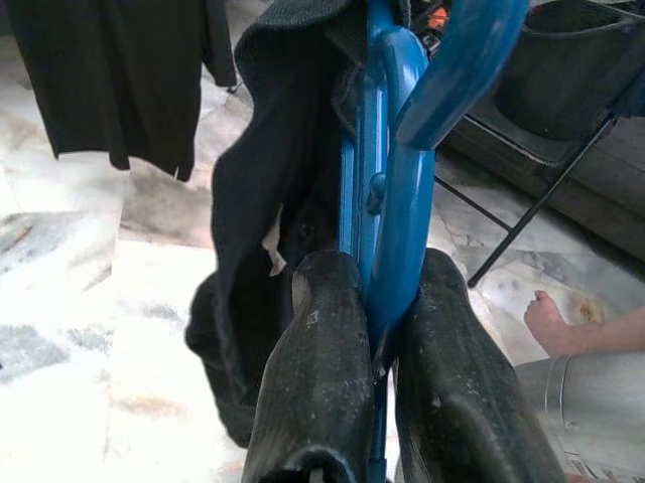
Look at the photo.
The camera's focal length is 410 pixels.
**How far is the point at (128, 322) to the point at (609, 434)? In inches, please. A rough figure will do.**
33 inches.

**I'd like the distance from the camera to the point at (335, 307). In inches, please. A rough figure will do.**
3 inches.

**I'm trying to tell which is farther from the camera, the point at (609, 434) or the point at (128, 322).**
The point at (128, 322).

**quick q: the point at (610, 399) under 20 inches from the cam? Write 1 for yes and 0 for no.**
1

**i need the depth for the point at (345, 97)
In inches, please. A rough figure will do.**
5 inches.

